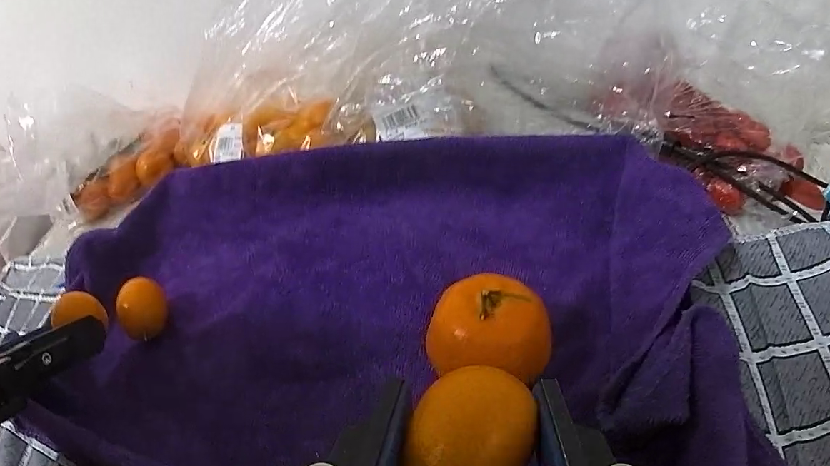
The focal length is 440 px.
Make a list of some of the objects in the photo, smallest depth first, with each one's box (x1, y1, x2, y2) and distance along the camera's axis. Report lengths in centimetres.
- red fruit: [781, 178, 826, 213], 21.8 cm
- red fruit: [705, 178, 746, 215], 21.8 cm

